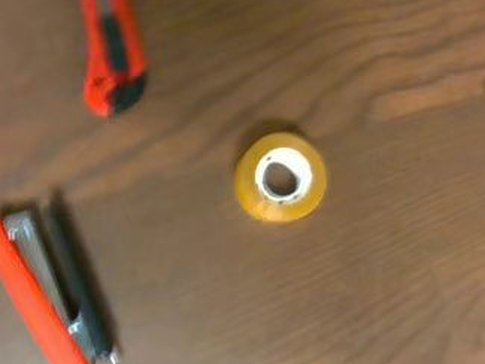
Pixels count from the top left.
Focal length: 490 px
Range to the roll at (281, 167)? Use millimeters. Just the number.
319

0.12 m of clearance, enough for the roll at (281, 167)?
yep

